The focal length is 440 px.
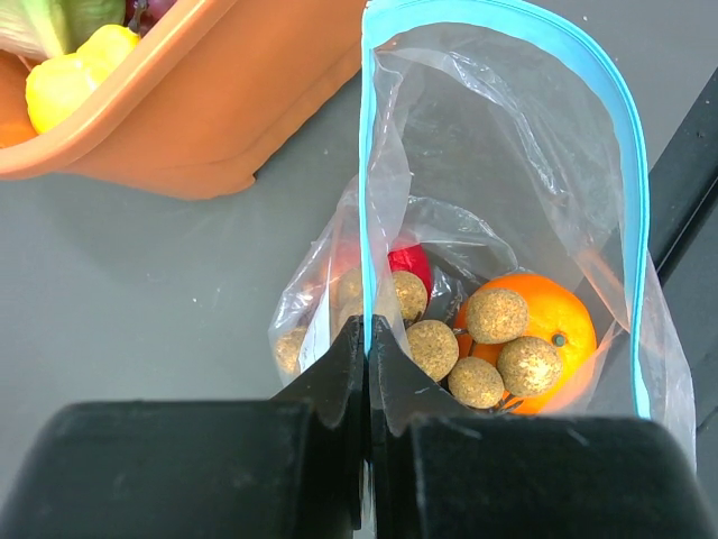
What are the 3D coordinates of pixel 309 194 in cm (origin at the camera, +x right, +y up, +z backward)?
(-4.0, 5.5, -31.8)

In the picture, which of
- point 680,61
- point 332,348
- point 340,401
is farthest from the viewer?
point 680,61

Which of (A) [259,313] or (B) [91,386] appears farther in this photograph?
(B) [91,386]

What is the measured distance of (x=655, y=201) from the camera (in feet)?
0.915

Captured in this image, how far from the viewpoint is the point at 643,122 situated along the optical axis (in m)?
0.278

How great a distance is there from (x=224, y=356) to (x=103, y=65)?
0.200m

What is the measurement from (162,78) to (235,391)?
0.227m

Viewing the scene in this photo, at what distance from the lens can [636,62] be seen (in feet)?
0.917

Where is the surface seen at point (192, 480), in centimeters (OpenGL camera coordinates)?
(-1.2, -1.5, -3.1)

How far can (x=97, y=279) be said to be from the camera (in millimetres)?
349

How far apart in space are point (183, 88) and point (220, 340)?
196 millimetres

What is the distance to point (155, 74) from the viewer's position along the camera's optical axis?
0.527 feet

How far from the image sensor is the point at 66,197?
358mm

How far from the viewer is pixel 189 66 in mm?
175

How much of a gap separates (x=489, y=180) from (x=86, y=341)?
1.087 ft

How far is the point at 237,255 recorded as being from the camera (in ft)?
1.072

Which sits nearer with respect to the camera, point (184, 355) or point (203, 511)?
point (203, 511)

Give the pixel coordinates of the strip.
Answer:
(366, 225)
